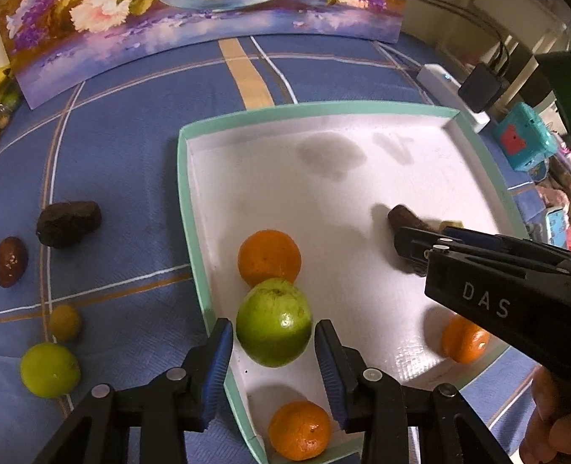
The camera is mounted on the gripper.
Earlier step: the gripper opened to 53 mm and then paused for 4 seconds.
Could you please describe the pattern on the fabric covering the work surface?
It has thin tan stripes crossing a dark blue background.

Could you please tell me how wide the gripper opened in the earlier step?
The gripper opened to 53 mm.

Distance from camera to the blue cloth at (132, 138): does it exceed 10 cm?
Yes.

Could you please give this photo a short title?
Robot gripper sorting fruit

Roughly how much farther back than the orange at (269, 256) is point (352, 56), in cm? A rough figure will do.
15 cm.

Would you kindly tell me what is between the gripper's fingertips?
A round green fruit

